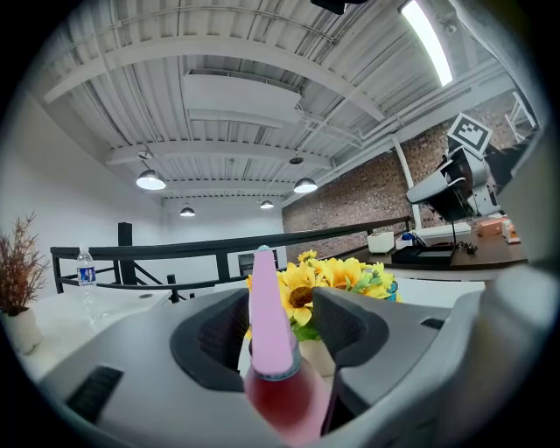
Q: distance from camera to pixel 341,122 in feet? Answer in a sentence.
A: The photo places pixel 341,122 at a depth of 6.6 ft.
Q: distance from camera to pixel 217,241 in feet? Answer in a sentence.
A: The photo places pixel 217,241 at a depth of 2.1 ft.
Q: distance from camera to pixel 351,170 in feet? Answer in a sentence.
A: The photo places pixel 351,170 at a depth of 9.9 ft.
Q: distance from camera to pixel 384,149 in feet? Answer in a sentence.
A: The photo places pixel 384,149 at a depth of 6.8 ft.
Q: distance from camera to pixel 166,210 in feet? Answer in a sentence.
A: The photo places pixel 166,210 at a depth of 12.2 ft.
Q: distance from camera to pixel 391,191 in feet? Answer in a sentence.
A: The photo places pixel 391,191 at a depth of 7.2 ft.
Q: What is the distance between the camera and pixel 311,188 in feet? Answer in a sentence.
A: The camera is separated from pixel 311,188 by 8.8 ft.
